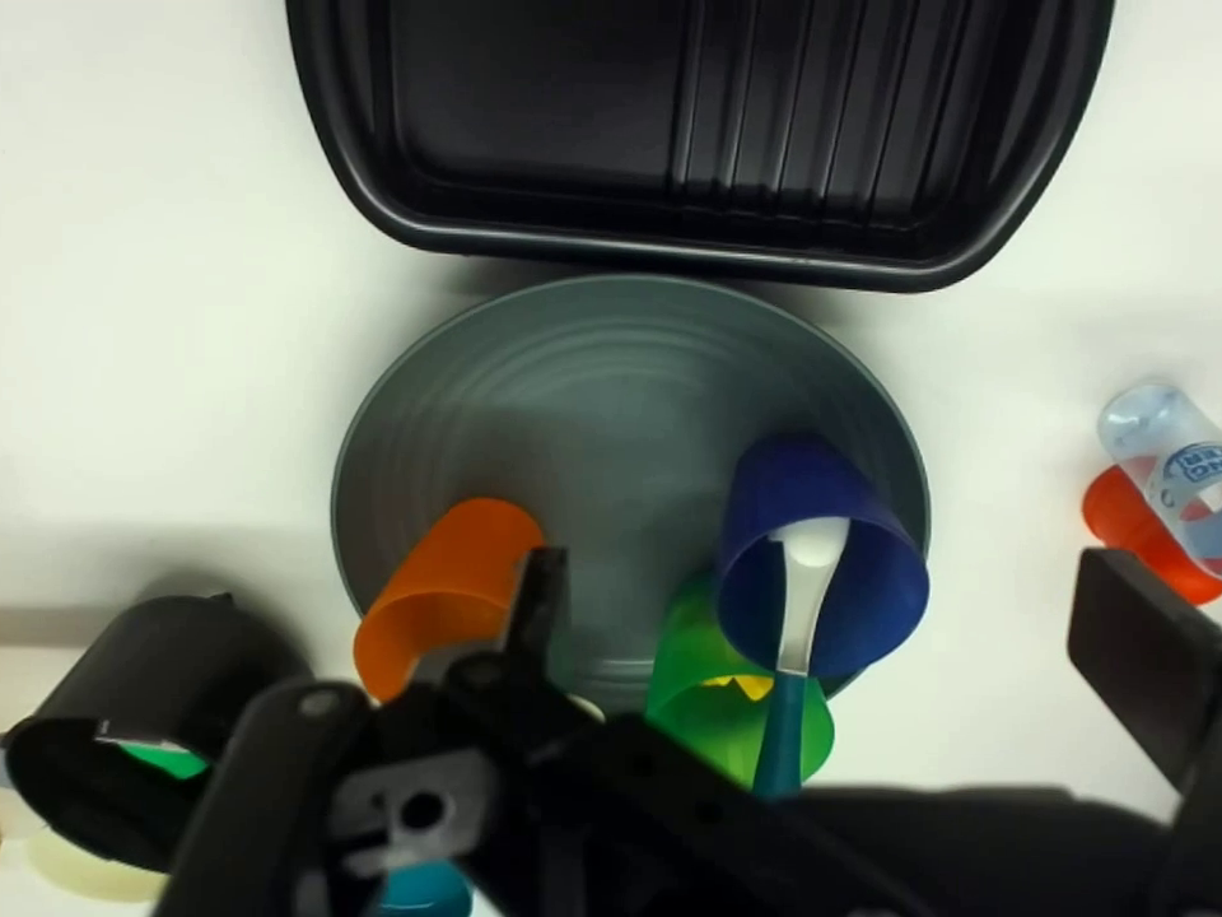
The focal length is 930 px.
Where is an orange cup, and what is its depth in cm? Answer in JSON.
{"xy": [1122, 520], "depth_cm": 38.2}
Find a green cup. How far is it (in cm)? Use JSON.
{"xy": [698, 664], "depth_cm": 37.3}
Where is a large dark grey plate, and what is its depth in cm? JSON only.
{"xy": [578, 403], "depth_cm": 39.0}
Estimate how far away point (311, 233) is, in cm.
35.6
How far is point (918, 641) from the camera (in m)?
0.467
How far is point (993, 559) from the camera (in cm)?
43.7
